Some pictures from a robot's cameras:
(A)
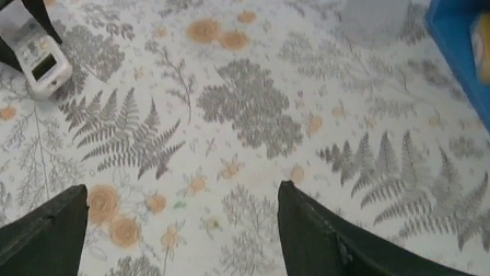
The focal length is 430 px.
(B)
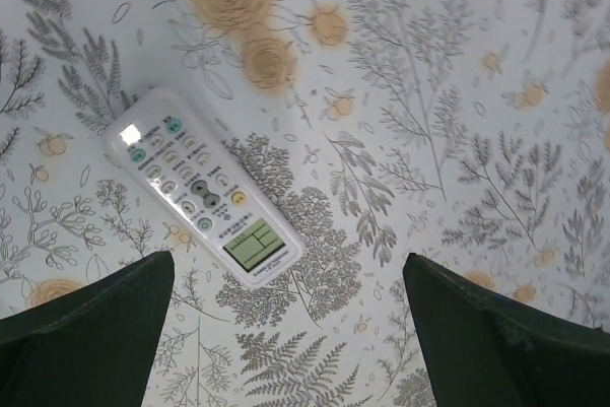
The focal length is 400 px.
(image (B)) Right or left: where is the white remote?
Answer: Left
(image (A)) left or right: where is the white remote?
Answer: Left
